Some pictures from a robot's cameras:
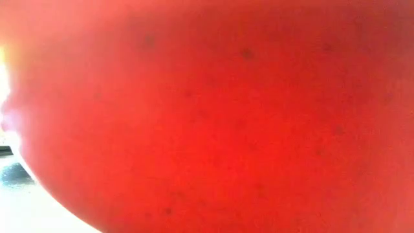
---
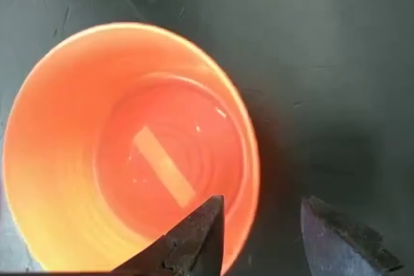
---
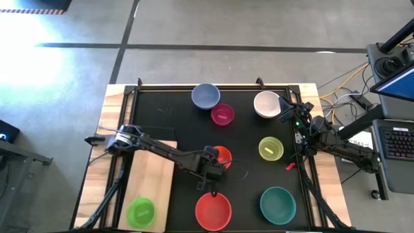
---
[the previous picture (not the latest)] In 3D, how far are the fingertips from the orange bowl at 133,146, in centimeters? 8.5 cm.
